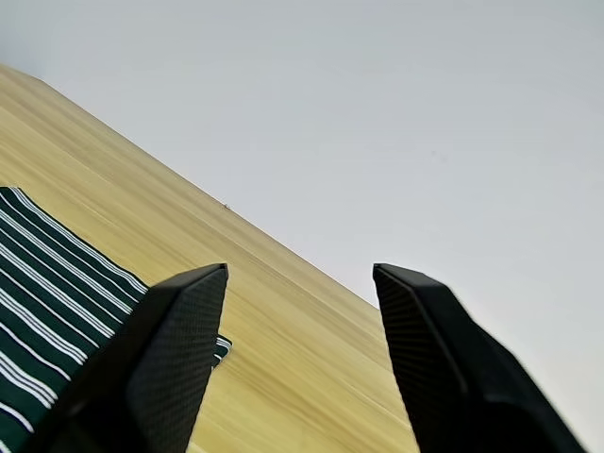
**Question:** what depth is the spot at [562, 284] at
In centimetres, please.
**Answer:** About 65.3 cm from the camera.

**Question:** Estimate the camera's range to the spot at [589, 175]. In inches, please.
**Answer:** 23.9 in from the camera.

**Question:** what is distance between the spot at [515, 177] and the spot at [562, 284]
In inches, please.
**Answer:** Roughly 10.6 in in a straight line.

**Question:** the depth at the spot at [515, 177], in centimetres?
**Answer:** 63.6 cm, roughly.

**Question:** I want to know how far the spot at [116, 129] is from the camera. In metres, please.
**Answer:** Approximately 0.792 m.

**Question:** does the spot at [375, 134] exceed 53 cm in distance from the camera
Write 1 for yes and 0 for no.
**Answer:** 1

